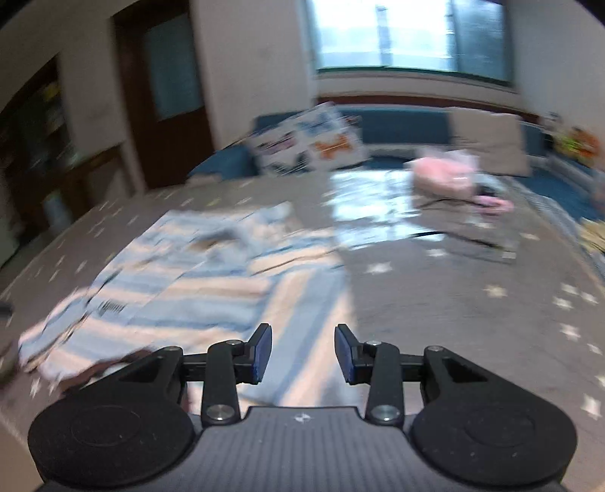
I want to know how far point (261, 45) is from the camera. Approximately 1.56 meters.
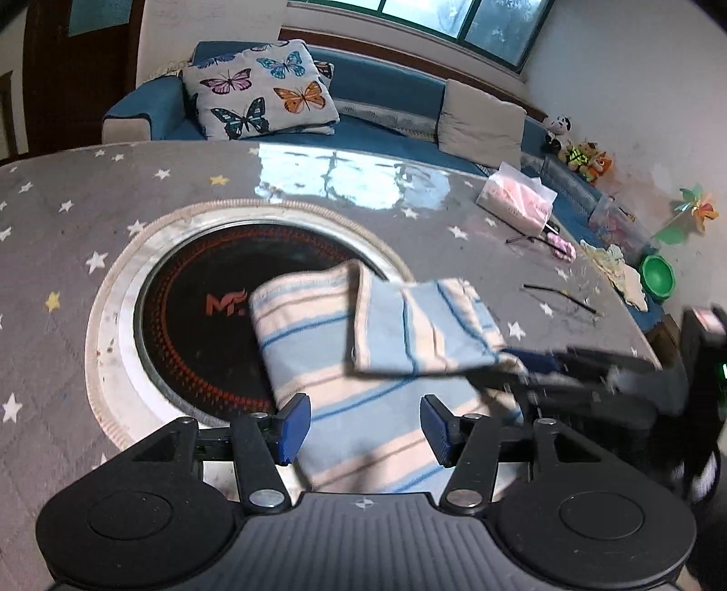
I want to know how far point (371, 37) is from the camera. Approximately 1.70 meters.
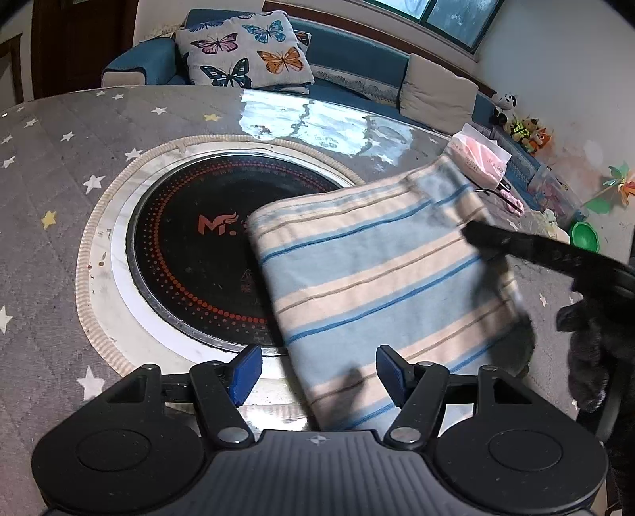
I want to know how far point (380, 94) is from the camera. Approximately 1.61 meters.
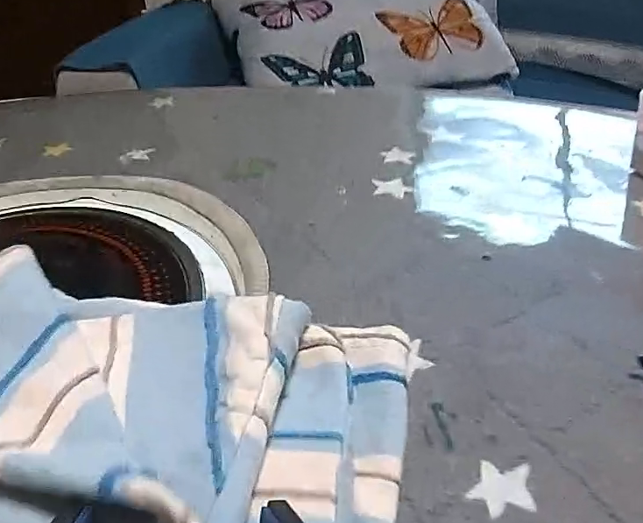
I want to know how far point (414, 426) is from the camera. Approximately 0.21 meters.
